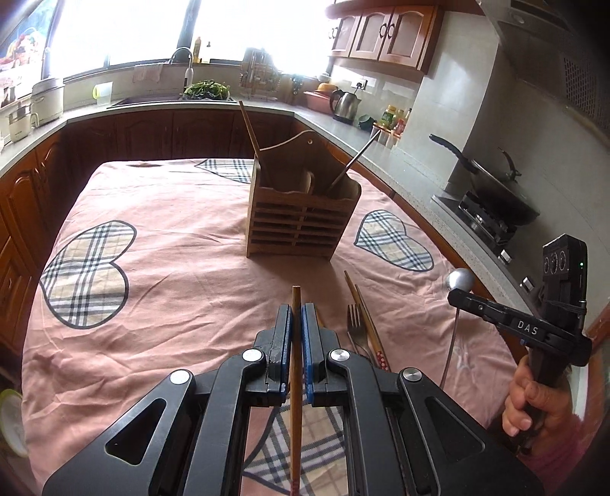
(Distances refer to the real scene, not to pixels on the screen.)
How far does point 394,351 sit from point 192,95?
1.585 meters

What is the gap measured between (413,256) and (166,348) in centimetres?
46.4

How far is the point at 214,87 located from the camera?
1.173 m

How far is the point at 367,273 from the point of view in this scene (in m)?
0.384

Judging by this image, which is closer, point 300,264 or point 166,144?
point 300,264

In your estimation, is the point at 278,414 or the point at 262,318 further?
the point at 262,318

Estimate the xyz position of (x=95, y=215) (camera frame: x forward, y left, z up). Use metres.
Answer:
(0.317, 0.367, 0.065)

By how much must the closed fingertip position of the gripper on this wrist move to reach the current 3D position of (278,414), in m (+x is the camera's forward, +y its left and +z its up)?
(0.064, 0.014, -0.129)

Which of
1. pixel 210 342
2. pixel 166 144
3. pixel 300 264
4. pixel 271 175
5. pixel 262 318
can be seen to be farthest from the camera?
pixel 166 144

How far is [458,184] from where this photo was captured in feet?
2.553

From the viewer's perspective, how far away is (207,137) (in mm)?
1181

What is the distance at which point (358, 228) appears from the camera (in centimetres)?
48.8

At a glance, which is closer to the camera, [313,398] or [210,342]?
[313,398]

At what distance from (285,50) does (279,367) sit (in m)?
2.227

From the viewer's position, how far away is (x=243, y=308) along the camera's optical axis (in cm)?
28.0

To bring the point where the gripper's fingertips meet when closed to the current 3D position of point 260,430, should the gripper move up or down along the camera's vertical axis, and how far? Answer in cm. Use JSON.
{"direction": "down", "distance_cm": 13.9}

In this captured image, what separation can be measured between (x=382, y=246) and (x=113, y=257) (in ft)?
1.585

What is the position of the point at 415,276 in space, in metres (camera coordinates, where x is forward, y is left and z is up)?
(0.404, -0.232, -0.050)

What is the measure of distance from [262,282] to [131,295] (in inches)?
7.07

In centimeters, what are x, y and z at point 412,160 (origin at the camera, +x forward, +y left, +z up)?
(91.1, -53.6, 40.7)

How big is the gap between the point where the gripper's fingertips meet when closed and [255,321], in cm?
15.5

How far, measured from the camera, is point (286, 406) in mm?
202

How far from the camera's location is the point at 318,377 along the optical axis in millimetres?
72

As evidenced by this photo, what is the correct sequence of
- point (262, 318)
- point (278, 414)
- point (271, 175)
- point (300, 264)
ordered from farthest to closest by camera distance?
point (300, 264), point (271, 175), point (262, 318), point (278, 414)

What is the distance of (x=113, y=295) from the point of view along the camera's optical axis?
230 millimetres

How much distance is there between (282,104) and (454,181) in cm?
123.3

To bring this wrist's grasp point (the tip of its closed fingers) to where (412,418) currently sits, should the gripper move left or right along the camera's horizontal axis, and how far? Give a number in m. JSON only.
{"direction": "right", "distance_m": 0.034}
